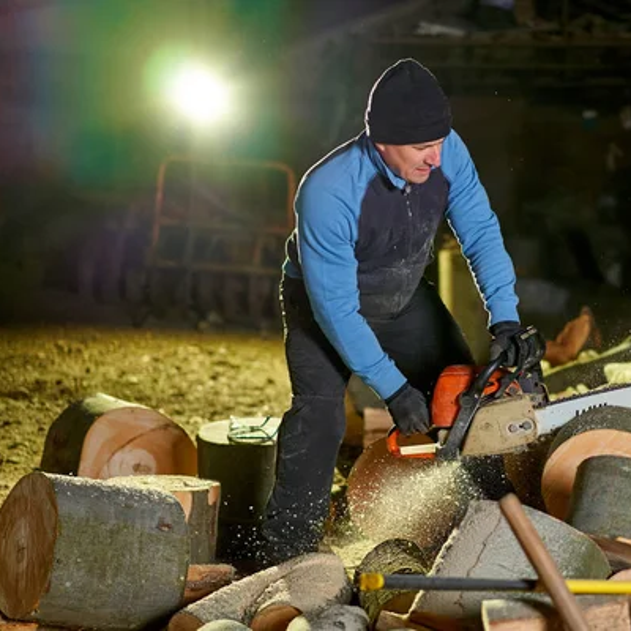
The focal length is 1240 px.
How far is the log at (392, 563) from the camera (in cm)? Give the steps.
Edge pixels: (394, 538), (394, 612)
True size: about 25.8 cm
Apparent size = 612 - 538 = 74 px
Distance from the camera = focal length * true size / apparent size = 1240 * 25.8 / 74 = 432.3 cm
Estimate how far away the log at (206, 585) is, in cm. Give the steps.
Edge pixels: (182, 598), (236, 570)
True size: about 21.3 cm
Apparent size = sqrt((236 - 182)^2 + (598 - 570)^2) = 61 px
Distance from the camera = focal length * true size / apparent size = 1240 * 21.3 / 61 = 433.0 cm
